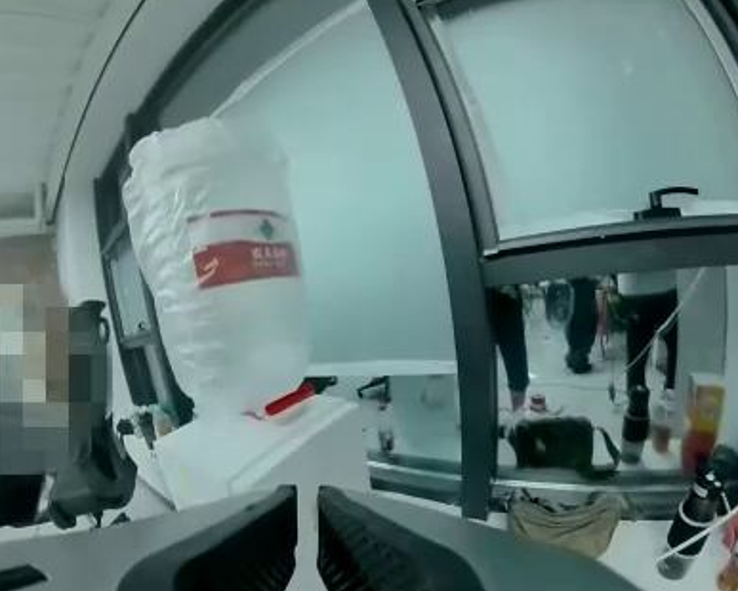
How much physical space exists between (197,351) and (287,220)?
243 mm

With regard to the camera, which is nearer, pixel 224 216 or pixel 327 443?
pixel 224 216

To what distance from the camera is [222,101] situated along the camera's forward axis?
1147mm

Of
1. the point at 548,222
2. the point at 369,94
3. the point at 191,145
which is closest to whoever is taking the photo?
the point at 191,145

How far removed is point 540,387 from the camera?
2.703ft

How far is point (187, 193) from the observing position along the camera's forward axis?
33.9 cm

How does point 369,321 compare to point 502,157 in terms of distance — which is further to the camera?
point 369,321

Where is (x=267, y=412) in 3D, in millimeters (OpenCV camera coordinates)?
(-145, 171, 378)

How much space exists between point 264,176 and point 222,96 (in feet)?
3.89

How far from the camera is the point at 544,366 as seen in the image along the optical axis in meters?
0.80

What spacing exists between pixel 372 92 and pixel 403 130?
6.73 inches

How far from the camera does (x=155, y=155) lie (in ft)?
1.05

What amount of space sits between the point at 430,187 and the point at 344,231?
0.30m

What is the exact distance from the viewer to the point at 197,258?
341mm

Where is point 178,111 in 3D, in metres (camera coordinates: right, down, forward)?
(-1.015, -1.113, 1.326)

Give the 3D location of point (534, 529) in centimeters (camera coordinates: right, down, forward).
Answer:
(38.8, 47.4, 47.4)

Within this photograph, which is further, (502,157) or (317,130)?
(317,130)

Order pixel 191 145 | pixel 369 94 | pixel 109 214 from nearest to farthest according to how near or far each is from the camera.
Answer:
pixel 191 145, pixel 369 94, pixel 109 214

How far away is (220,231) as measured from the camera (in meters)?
0.35

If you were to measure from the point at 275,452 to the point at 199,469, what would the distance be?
0.12 meters

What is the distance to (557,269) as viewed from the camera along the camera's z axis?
61.6 cm

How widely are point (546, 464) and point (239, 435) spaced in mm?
963

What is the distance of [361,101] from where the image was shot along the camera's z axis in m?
0.84
